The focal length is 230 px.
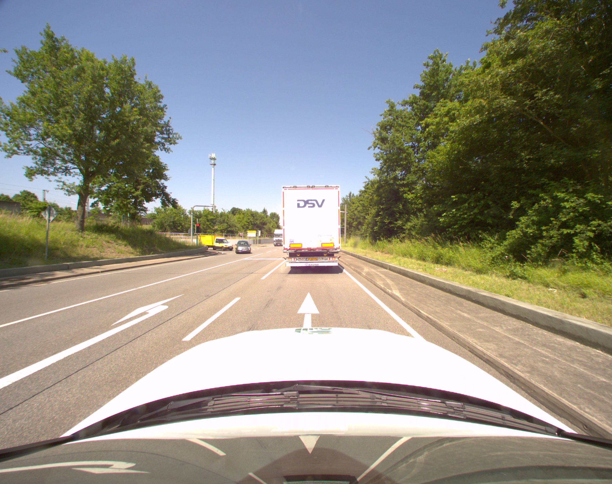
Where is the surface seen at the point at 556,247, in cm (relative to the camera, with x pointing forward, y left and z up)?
(611, -658, -17)

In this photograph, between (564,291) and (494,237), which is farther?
(494,237)

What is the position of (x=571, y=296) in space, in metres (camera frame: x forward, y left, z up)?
(4.54, -5.18, -1.09)

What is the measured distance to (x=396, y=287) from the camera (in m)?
6.70

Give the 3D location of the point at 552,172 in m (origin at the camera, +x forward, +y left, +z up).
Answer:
(8.42, -8.90, 2.46)

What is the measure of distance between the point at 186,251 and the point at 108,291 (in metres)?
14.8

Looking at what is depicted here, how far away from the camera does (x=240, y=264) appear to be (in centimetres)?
1493

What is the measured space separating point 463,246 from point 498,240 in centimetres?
145

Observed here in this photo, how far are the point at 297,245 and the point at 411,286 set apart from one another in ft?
16.5

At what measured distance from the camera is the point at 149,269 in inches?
497

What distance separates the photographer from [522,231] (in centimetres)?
627

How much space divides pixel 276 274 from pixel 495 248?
26.4 ft

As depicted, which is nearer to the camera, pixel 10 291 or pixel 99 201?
pixel 10 291

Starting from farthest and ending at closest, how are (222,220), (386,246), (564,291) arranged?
(222,220)
(386,246)
(564,291)

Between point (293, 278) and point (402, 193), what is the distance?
38.0ft

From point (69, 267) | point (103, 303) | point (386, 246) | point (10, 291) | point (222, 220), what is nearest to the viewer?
point (103, 303)

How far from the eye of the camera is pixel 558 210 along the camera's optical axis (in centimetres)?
615

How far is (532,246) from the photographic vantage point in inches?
250

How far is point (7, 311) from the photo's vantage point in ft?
16.5

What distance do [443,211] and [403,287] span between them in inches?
333

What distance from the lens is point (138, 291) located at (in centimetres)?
706

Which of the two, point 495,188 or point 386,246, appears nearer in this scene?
point 495,188

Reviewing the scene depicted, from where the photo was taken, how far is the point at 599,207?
538 centimetres
